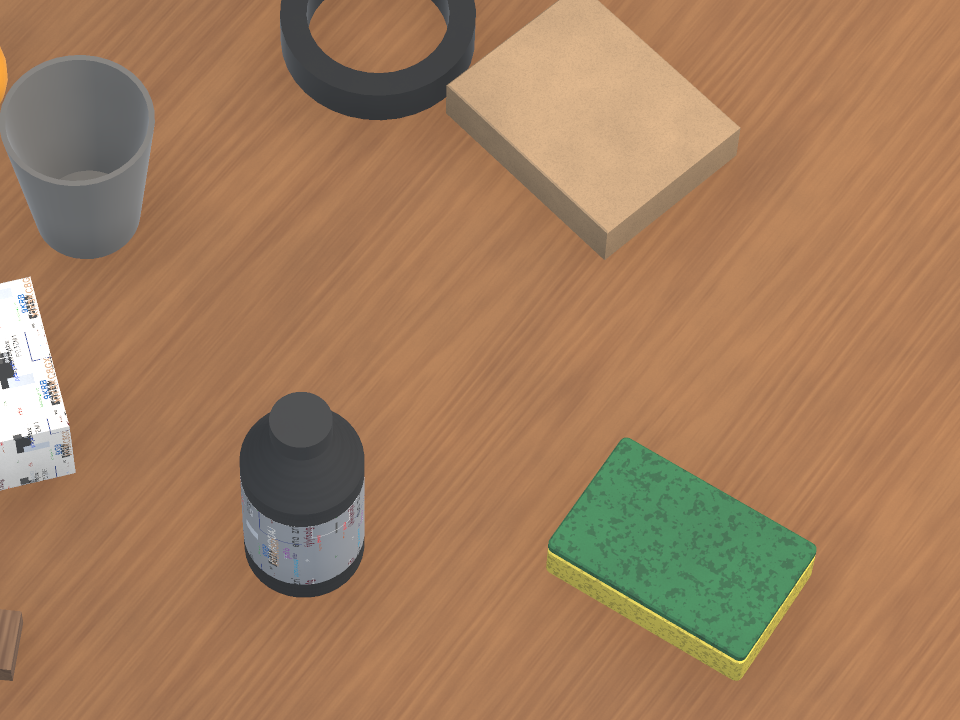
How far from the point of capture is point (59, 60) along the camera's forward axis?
2.029 m

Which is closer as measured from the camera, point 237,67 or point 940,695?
point 940,695

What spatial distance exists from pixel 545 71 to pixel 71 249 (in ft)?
0.873

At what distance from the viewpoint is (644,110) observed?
2098mm

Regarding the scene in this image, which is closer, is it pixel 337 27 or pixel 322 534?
pixel 322 534

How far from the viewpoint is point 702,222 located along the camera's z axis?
2.099 meters

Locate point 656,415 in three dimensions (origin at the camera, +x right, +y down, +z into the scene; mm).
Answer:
(90, 28, 2042)

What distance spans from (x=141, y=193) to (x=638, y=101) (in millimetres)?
266

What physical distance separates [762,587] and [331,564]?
0.694ft

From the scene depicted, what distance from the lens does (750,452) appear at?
2.033 metres

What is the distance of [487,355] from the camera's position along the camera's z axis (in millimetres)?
2056

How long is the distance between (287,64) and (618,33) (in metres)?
0.177

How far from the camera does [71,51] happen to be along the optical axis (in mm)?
2141

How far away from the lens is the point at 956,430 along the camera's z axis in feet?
6.700

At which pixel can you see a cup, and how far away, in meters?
[80,143], 2.082 meters

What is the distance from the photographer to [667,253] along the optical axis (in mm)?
2089

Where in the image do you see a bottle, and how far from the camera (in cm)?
[303, 497], 190.3 cm

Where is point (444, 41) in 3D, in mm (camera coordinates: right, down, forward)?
(-19, -169, 2121)
